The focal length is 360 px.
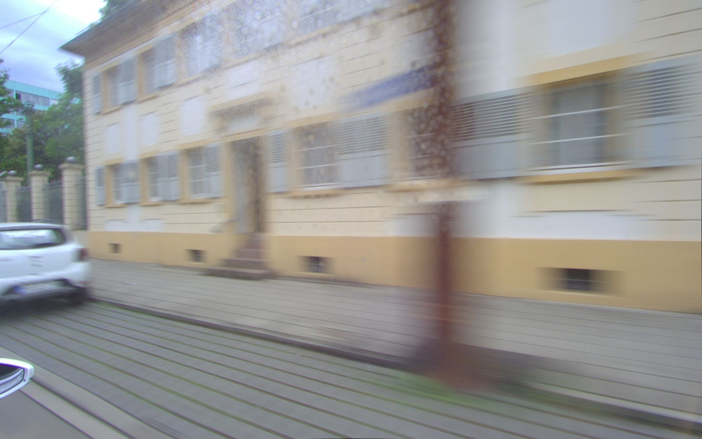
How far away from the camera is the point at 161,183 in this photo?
419 inches

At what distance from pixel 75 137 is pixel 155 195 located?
89.4ft

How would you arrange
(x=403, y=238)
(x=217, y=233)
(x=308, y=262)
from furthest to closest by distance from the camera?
(x=217, y=233)
(x=308, y=262)
(x=403, y=238)

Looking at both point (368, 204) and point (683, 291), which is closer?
point (683, 291)

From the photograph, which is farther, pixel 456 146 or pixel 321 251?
pixel 321 251

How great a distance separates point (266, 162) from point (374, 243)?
3284mm

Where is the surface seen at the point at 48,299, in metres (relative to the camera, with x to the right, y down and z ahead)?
(-6.19, 1.44, 7.33)

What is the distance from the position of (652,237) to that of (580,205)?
935mm

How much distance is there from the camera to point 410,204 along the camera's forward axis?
672cm

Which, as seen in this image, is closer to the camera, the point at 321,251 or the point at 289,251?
the point at 321,251

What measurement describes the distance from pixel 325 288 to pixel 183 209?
18.4 ft

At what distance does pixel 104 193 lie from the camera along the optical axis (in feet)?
42.4

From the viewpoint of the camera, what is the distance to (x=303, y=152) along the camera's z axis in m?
8.11

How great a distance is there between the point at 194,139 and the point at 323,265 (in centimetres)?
522

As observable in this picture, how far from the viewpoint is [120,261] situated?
1192 centimetres

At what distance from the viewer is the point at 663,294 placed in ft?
15.7

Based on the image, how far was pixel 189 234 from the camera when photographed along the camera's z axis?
10.0 meters

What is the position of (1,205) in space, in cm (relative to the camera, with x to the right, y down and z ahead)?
(-2153, -121, 2207)

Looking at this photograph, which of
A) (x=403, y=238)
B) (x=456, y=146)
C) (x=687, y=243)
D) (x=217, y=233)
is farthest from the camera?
(x=217, y=233)

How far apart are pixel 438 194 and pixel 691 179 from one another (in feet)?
13.4

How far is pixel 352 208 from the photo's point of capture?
7.22 metres

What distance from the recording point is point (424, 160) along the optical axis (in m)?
3.04

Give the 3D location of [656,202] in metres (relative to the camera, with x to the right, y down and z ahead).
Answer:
(4.11, -0.30, 4.84)
